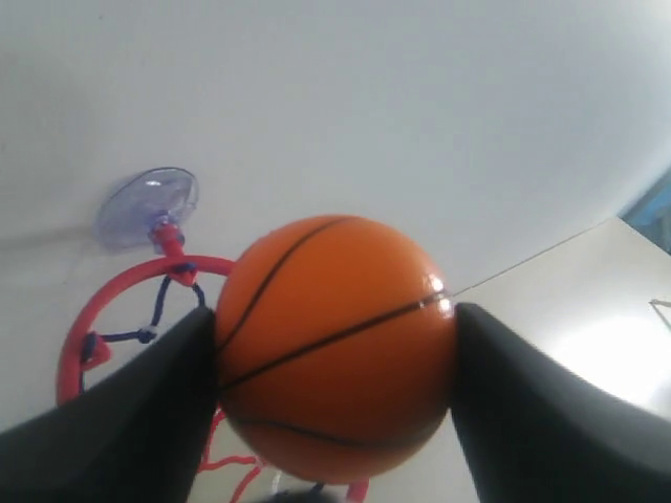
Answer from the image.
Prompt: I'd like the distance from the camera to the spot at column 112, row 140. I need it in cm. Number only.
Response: 16

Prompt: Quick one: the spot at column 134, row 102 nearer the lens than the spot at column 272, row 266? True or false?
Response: false

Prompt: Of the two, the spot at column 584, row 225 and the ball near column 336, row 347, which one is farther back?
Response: spot at column 584, row 225

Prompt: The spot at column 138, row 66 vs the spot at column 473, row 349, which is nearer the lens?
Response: spot at column 473, row 349

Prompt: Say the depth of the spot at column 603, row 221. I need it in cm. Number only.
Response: 161

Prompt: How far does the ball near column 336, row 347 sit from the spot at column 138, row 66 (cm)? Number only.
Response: 10

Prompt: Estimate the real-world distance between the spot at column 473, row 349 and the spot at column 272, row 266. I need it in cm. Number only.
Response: 4

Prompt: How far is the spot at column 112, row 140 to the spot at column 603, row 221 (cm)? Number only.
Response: 171

